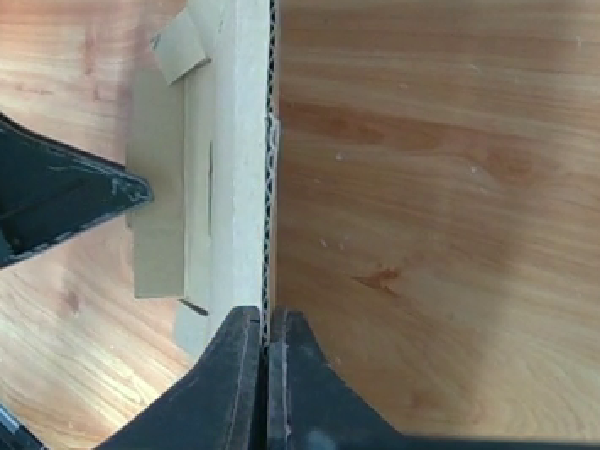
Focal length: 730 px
1. How far into the scene is the surface at x=499, y=110, counting from the camera? Tell me briefly.
About 28.2 cm.
2. Tell me the distance from the viewpoint to the surface at x=21, y=63. Answer in a sentence.
It's about 55.7 cm away.
3. Give me the range from the camera to the surface at x=479, y=80. Tell me briefly.
28.9 cm, roughly.
4. The surface at x=342, y=214: less than 40 cm from camera? Reply YES or NO.
YES.
5. How far away does the surface at x=501, y=408 sit from the point where this was shot? Tell me briefly.
Depth: 27.8 cm.
6. i need the depth for the surface at x=181, y=104
Tell me briefly.
Maybe 39.5 cm.
